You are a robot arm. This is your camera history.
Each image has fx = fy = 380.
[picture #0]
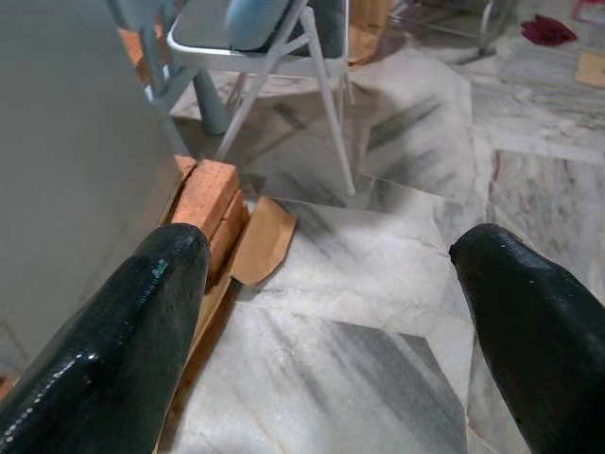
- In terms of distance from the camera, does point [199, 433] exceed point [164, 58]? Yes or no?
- No.
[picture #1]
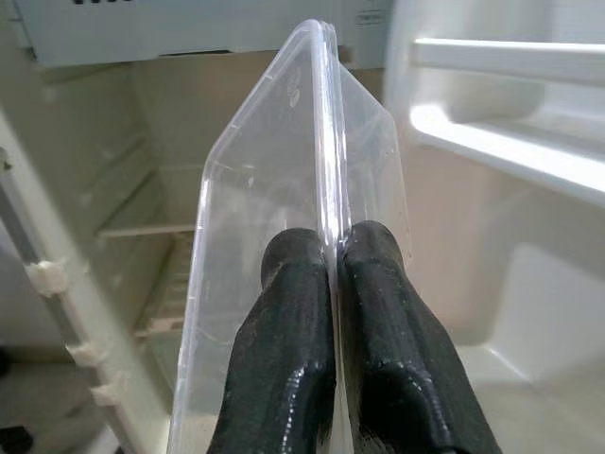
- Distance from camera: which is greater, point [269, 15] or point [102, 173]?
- Point [102, 173].
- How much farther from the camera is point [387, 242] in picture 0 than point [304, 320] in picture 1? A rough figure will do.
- 901 millimeters.
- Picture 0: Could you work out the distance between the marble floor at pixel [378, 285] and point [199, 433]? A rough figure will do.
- ~485 millimeters.
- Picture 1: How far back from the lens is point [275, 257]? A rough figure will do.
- ~81 millimeters.
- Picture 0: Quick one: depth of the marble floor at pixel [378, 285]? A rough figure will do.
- ~899 millimeters.
